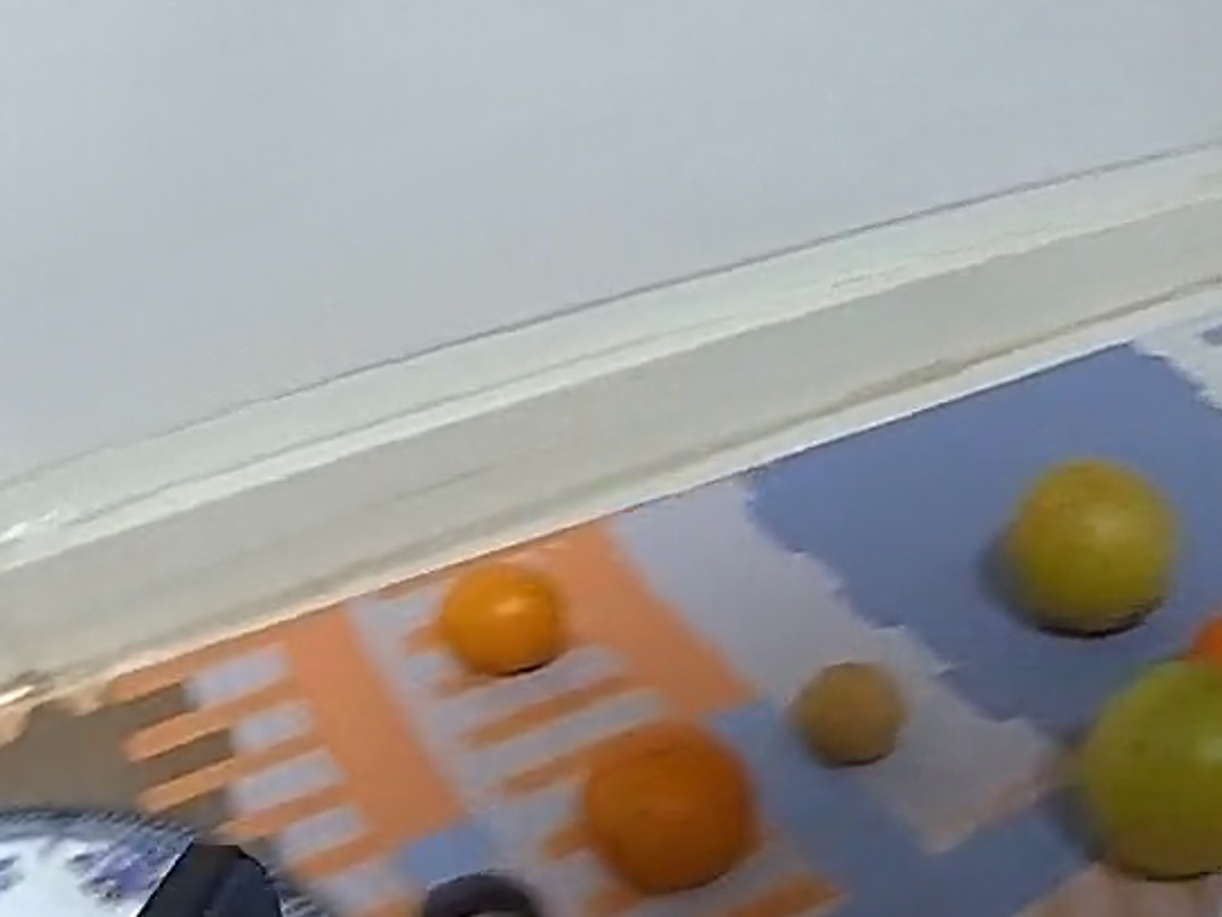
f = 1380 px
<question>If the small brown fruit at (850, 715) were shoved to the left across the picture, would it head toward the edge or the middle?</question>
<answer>the middle</answer>
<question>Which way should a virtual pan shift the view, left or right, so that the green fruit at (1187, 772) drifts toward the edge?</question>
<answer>left</answer>
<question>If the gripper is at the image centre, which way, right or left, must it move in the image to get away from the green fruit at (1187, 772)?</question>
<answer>left</answer>
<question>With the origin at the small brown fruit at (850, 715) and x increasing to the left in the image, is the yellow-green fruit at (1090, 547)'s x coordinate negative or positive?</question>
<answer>negative</answer>
